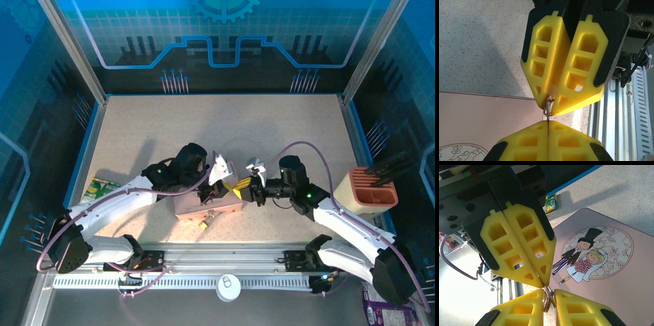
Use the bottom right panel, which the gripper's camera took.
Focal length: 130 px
camera to the thin key at x=547, y=298 distance pls
Give it in cm.
9.1 cm

Find the depth of the surface at x=547, y=244. Give it in cm.
9.5 cm

Estimate, in the real 3D scene, the distance from the thin key at x=547, y=298 to the surface at x=497, y=265. Give it in cm.
4.1 cm

In this image, which is closer: the surface at x=615, y=214 or the surface at x=576, y=236?
the surface at x=576, y=236

So how far is the surface at x=607, y=254 from the surface at x=623, y=205 in cm?
25.8 cm

Give me the depth of the surface at x=497, y=265. Give it in cm.
8.7 cm

